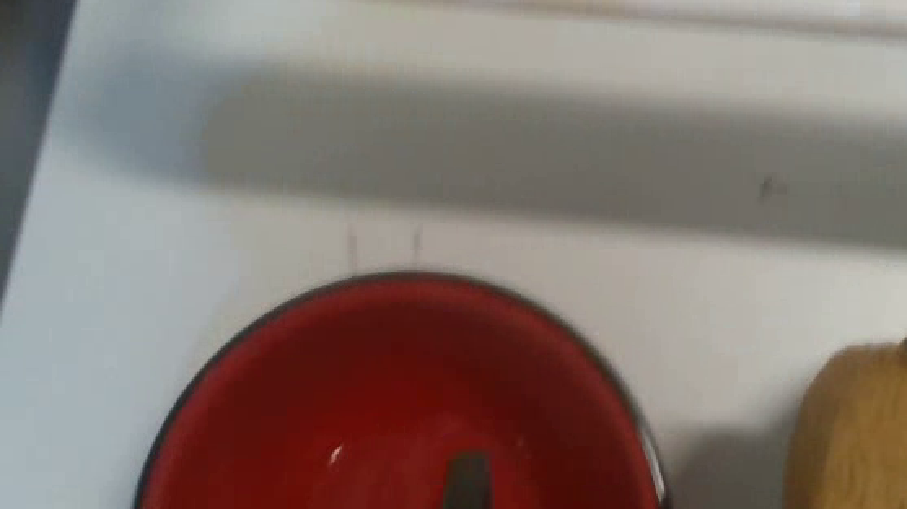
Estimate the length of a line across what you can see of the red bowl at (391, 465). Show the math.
True span ≈ 15.8 cm
Edges: (136, 503), (648, 438)
Span in pixels = √((648 - 136)² + (503 - 438)²) = 516 px
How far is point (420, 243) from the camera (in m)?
0.36
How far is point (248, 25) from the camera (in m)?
0.38
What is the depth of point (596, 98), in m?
0.37
